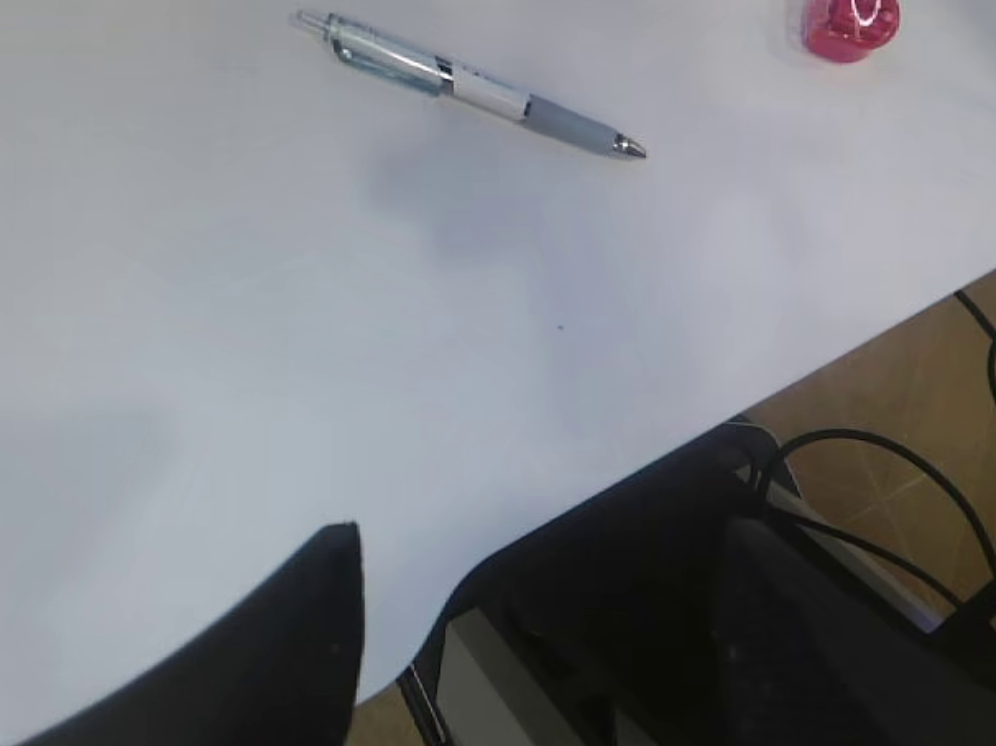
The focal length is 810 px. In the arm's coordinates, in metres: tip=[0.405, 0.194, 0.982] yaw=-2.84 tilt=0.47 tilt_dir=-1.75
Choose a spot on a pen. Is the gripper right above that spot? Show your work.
Pen: at (370, 50)
Where the gripper would land: (416, 469)
Gap right in the picture ≈ -0.020 m
Gap up in the picture ≈ 0.165 m
Picture right, in the arm's axes = (cos(yaw), sin(yaw)) = (cos(-2.84), sin(-2.84)) = (-0.955, -0.297)
Picture up, in the arm's axes = (-sin(yaw), cos(yaw)) = (0.297, -0.955)
Move = gap right * picture right + gap up * picture up = -0.020 * (-0.955, -0.297) + 0.165 * (0.297, -0.955) = (0.068, -0.152) m
New position = tip + move = (0.405, 0.194) + (0.068, -0.152) = (0.473, 0.042) m
Distance to move = sqrt(0.068^2 + (-0.152)^2) = 0.167 m
Lined up (within 0.02 m)? 0.167 >= 0.02, so no
